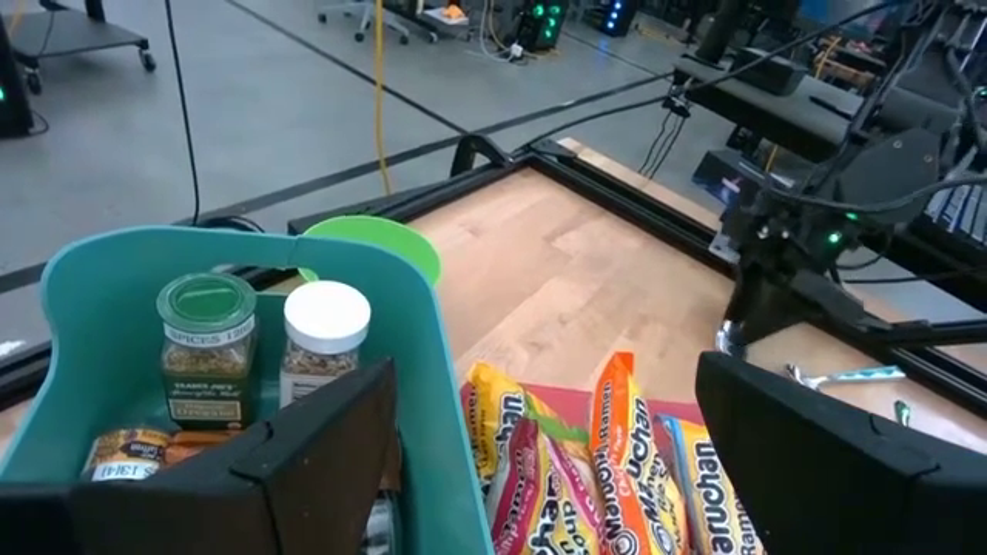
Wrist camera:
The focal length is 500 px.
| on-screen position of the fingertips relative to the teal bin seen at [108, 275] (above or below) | below |
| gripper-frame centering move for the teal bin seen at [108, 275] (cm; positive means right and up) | [-21.2, -2.8] |
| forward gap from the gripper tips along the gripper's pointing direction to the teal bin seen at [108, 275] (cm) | 14.5 |
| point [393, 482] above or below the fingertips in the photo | below |
